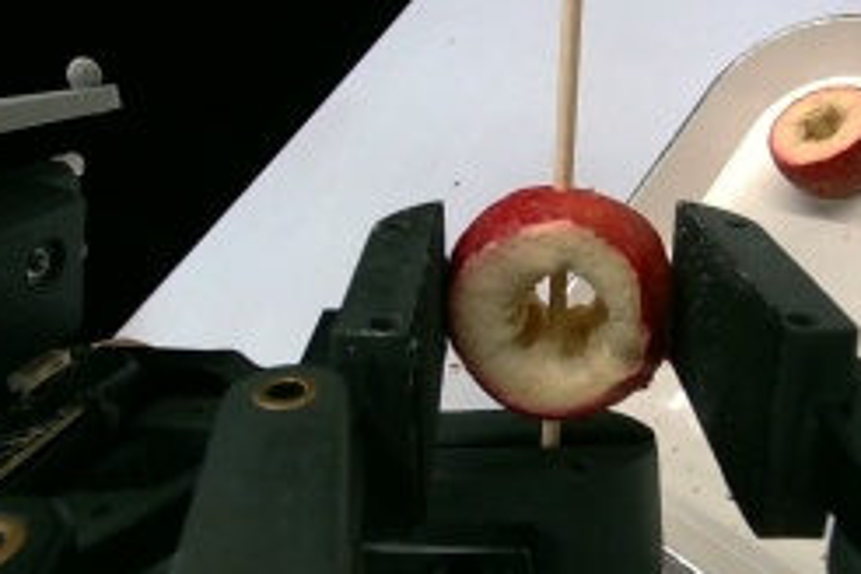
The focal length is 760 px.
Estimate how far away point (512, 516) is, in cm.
10.5
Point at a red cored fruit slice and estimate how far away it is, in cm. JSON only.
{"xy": [565, 358], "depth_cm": 8.3}
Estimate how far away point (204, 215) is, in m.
1.149
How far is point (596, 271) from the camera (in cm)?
8.1
